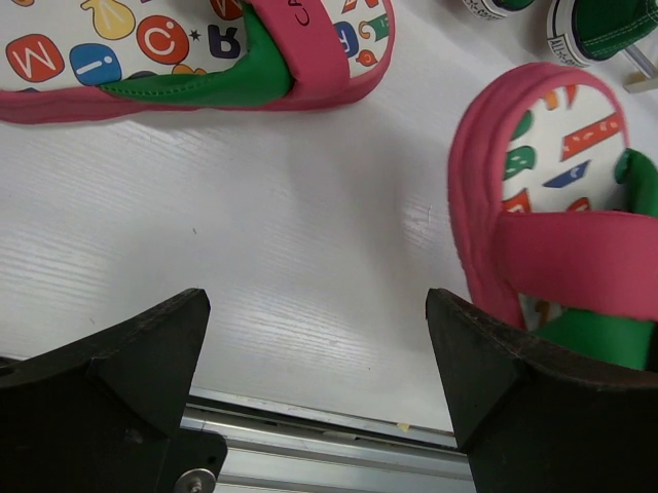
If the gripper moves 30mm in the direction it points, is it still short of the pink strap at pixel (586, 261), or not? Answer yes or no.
no

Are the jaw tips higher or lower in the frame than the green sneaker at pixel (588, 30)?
The jaw tips are lower in the frame.

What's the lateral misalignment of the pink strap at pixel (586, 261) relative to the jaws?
Should be 110mm right.

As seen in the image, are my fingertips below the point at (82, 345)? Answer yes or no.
No.

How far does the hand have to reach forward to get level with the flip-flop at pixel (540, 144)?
Around 69mm forward.

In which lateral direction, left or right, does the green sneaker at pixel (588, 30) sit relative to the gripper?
Right for the green sneaker at pixel (588, 30).

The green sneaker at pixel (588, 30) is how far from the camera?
The camera is 297mm from the green sneaker at pixel (588, 30).

